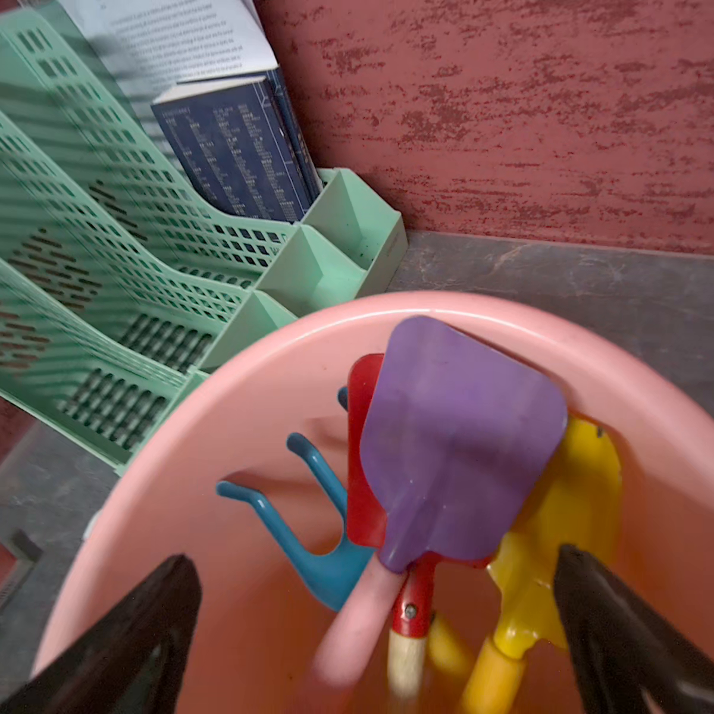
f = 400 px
(1) how far r the fingers from the pink bucket at (705, 526)
Measure in millimetres. Return JSON.
Solution: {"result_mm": 88}
(2) Need depth of the purple shovel at (457, 444) from the camera. Measure in millimetres. Return JSON.
Solution: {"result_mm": 161}
(3) If the end effector travels 180 millimetres straight along where it's pointed, does it stop short of the red shovel at (361, 434)? Return JSON.
Solution: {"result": false}
(4) Is the arm lined up on the purple shovel at (457, 444), give or take 20 millimetres? Return JSON.
Solution: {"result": false}
(5) Which side of the fingers is the red shovel at (361, 434) on, and how far over, in millimetres? Return JSON. Positive means right.
Solution: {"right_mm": -6}
(6) the rake at (328, 568) less than 200 millimetres from the end effector fingertips
Return JSON.
Solution: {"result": true}
